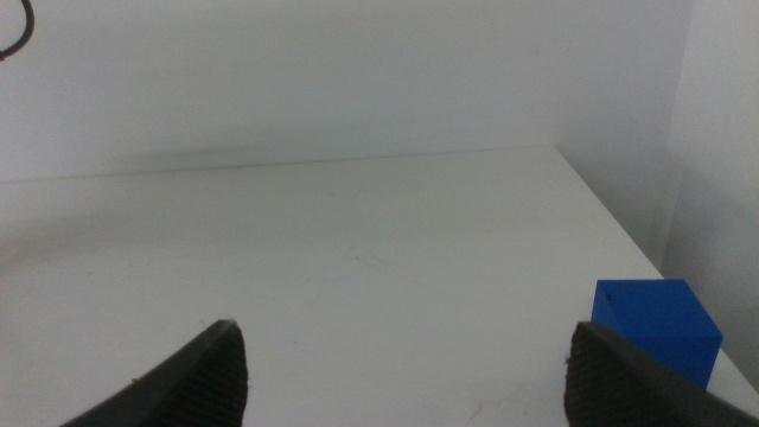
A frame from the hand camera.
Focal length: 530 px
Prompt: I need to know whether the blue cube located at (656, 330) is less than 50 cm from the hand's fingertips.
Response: yes

